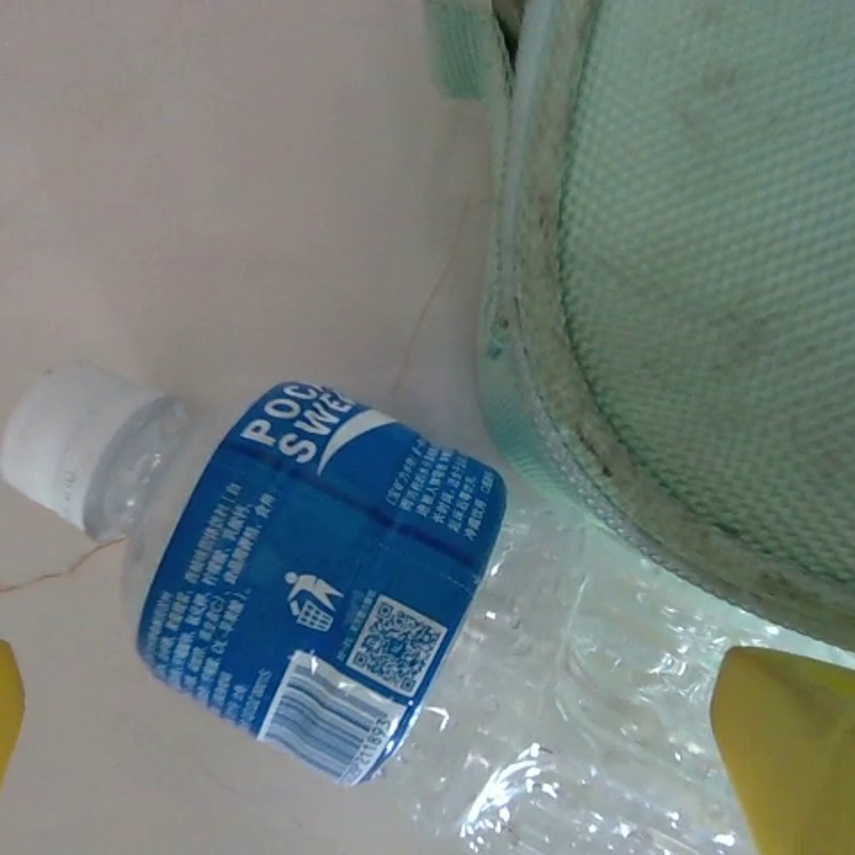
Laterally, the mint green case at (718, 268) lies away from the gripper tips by 4 cm to the right.
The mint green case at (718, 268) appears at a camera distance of 8 cm.
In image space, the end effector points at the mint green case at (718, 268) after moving up.
